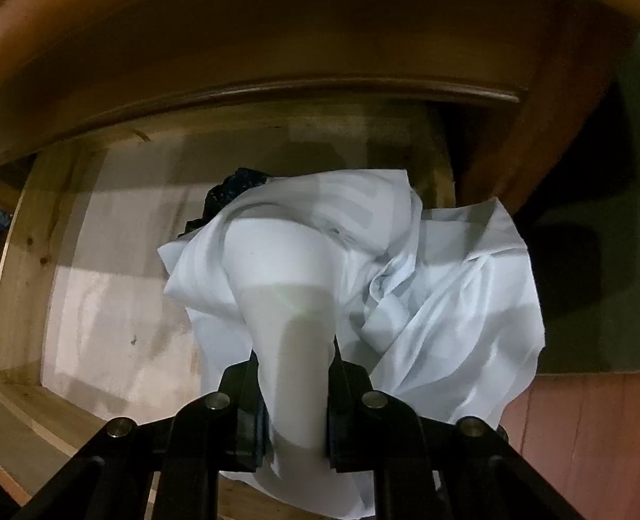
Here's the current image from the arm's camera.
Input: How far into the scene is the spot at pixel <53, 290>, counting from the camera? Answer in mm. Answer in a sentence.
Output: The spot at pixel <53, 290> sits 251 millimetres from the camera.
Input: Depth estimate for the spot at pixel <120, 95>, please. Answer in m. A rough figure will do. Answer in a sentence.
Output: Along the camera's viewing axis, the spot at pixel <120, 95> is 0.09 metres out.
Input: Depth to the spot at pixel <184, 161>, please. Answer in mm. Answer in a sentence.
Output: The camera sees the spot at pixel <184, 161> at a depth of 267 millimetres.
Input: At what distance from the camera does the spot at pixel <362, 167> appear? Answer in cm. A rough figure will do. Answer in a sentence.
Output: Looking through the camera, the spot at pixel <362, 167> is about 24 centimetres away.
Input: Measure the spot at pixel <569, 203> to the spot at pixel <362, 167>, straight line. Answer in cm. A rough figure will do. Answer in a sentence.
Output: The vector from the spot at pixel <569, 203> to the spot at pixel <362, 167> has a length of 19 centimetres.
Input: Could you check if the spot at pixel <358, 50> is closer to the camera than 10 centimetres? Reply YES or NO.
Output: YES
